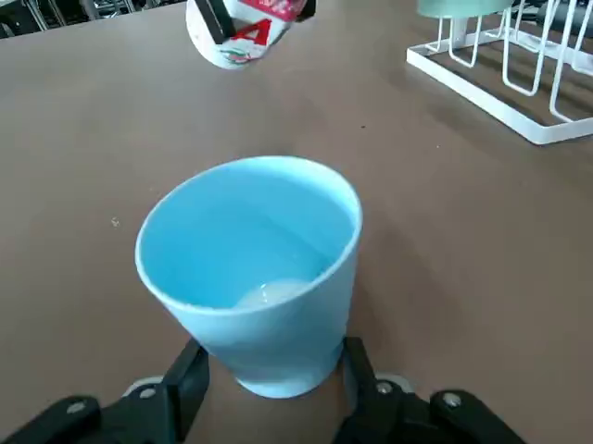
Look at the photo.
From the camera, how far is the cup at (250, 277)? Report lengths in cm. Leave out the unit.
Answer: 17.1
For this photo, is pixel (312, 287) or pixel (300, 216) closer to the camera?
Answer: pixel (312, 287)
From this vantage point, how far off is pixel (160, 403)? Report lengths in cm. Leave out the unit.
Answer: 10.0
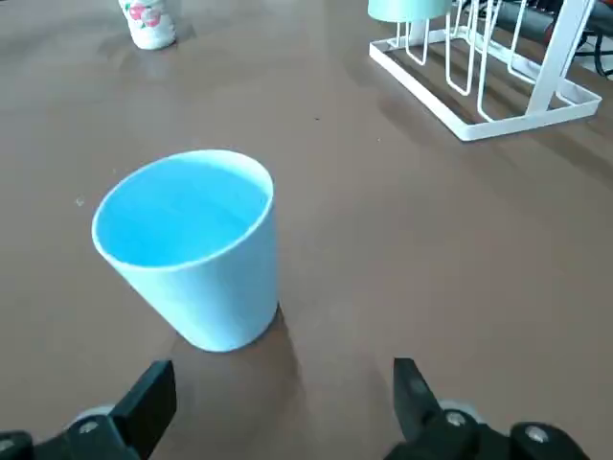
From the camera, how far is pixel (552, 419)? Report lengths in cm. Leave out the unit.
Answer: 16.1
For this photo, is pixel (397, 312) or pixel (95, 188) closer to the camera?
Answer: pixel (397, 312)
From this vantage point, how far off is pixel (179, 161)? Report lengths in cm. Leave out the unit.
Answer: 18.3
